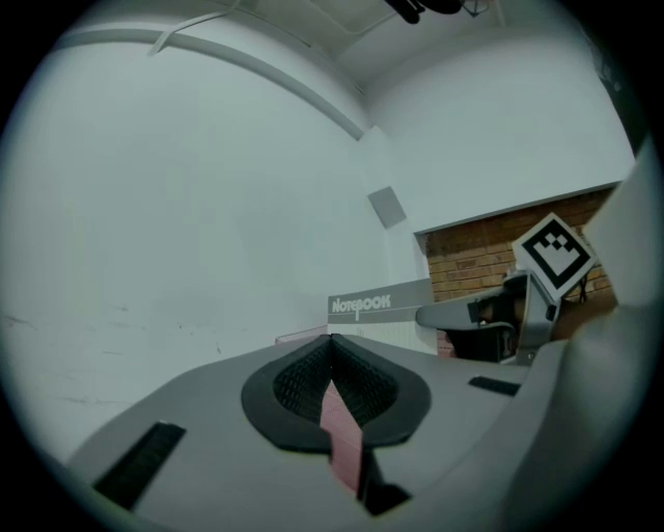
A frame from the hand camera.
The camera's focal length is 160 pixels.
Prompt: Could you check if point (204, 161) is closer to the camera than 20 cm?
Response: No.

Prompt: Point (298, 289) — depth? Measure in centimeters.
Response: 43.0 cm.

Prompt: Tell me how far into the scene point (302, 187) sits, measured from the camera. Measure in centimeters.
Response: 49.7 cm.

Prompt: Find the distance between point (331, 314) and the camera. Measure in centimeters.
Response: 27.7 cm.

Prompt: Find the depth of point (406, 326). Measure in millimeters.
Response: 175 mm.

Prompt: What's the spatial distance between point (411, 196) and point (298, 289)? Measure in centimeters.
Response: 80.3 cm.

